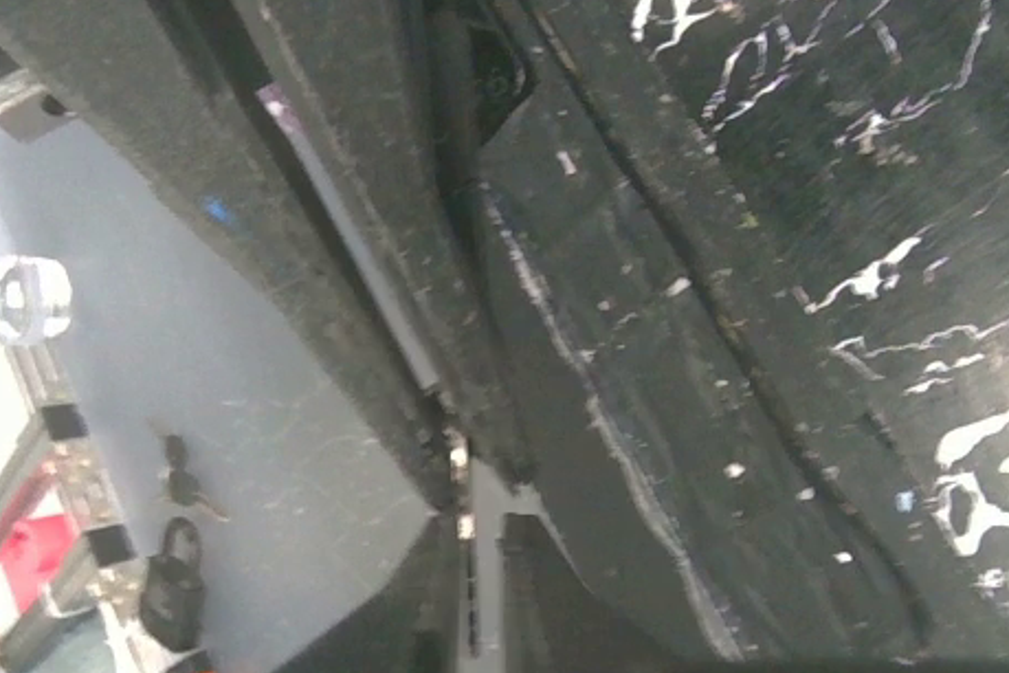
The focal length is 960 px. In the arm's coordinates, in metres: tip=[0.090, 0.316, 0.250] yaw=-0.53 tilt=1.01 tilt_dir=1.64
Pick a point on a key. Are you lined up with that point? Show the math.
Key: at (460, 458)
Going straight down, the gripper lands at: (929, 402)
Offset right in the image ≈ 0.018 m, after correcting for the viewing angle (in raw pixels, the point is left of the landing spot)
Offset up in the image ≈ 0.013 m, after correcting for the viewing angle (in raw pixels, the point is below the landing spot)
Image right, in the arm's axes = (cos(yaw), sin(yaw)) = (cos(-0.53), sin(-0.53)) = (0.863, -0.506)
Image up, in the arm's axes = (-sin(yaw), cos(yaw)) = (0.506, 0.863)
Move = offset right × image right + offset up × image up = 0.018 × (0.863, -0.506) + 0.013 × (0.506, 0.863) = (0.022, 0.002) m
Target = tip + move = (0.090, 0.316) + (0.022, 0.002) = (0.112, 0.318) m
Distance to move = √(0.022² + 0.002²) = 0.022 m
Lined up (within 0.02 m)? 0.022 ≥ 0.02, so no
